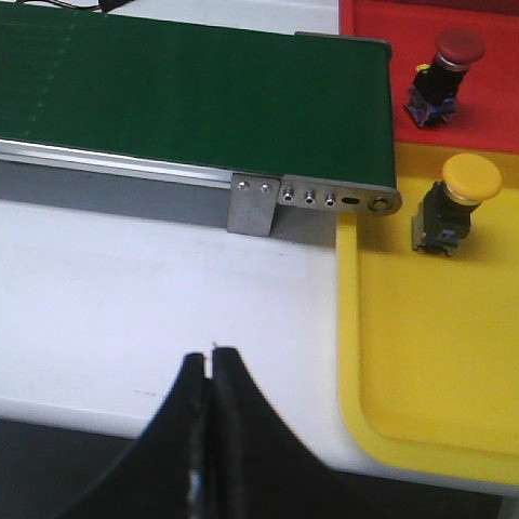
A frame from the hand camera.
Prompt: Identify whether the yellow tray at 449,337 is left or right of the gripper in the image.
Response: Right.

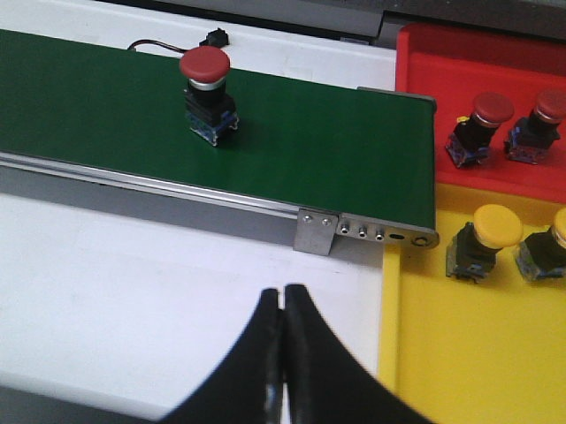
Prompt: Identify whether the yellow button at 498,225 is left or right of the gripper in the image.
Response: Right.

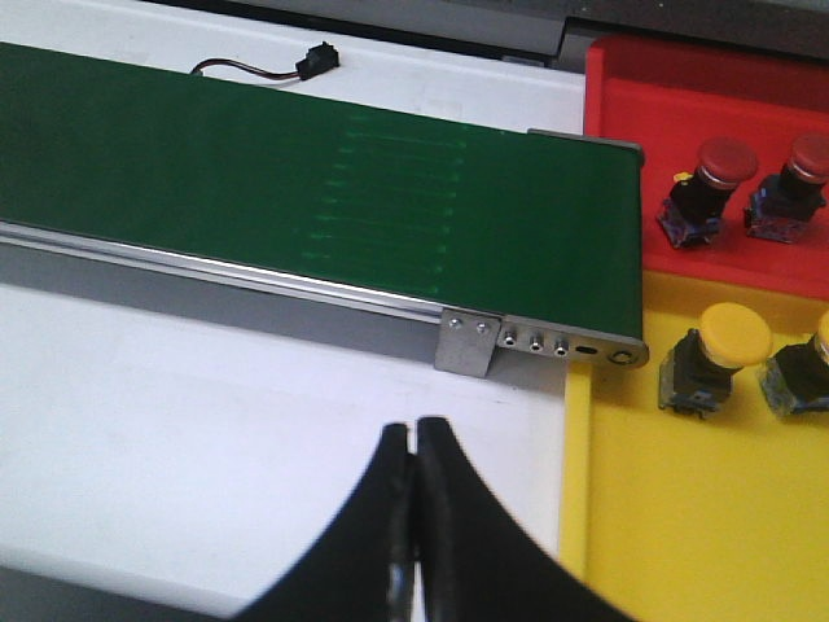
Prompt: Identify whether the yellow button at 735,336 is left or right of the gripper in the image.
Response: Right.

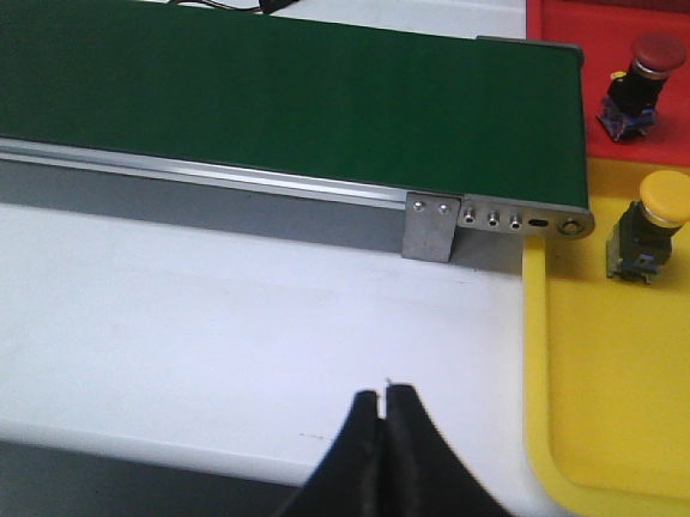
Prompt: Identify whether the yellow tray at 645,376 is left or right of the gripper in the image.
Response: Right.

